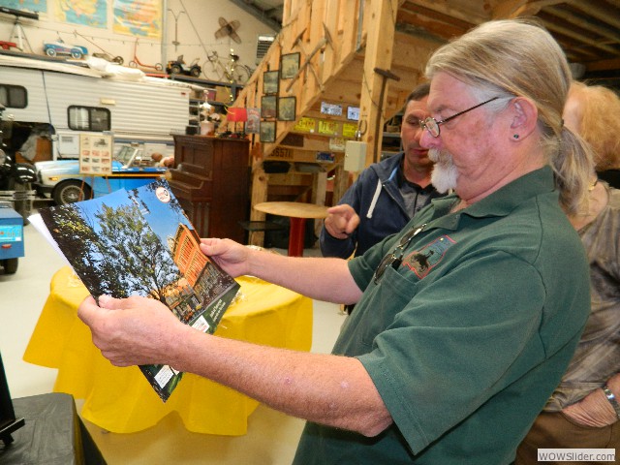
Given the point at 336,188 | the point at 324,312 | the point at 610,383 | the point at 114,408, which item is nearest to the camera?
the point at 610,383

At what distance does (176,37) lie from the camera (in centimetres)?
1280

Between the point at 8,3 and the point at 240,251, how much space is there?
1263 centimetres

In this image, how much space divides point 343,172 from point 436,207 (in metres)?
6.14

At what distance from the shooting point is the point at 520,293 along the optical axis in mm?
714

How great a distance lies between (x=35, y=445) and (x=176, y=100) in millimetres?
9745

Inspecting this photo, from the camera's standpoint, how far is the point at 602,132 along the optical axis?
1.43 meters

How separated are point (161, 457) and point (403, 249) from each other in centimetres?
203

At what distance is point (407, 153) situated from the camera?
7.59ft

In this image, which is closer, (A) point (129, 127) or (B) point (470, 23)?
(B) point (470, 23)

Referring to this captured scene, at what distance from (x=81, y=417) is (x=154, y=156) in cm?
725

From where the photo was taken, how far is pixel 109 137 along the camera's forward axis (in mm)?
4652

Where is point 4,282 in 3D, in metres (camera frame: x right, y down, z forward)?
(-3.22, 0.53, 4.54)

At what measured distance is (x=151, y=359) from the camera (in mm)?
865

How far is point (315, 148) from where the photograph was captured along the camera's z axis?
6223mm

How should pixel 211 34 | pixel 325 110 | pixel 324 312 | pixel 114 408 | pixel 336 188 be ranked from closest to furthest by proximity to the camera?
pixel 114 408
pixel 324 312
pixel 325 110
pixel 336 188
pixel 211 34

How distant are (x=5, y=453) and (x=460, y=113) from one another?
152 cm

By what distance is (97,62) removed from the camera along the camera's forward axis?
360 inches

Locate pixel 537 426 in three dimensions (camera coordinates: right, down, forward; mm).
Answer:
(754, 645, 1430)

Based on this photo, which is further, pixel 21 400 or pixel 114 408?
pixel 114 408

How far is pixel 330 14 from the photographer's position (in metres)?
4.38

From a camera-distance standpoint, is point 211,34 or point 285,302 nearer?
point 285,302

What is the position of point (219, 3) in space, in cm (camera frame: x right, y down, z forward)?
(-281, -711, 1337)
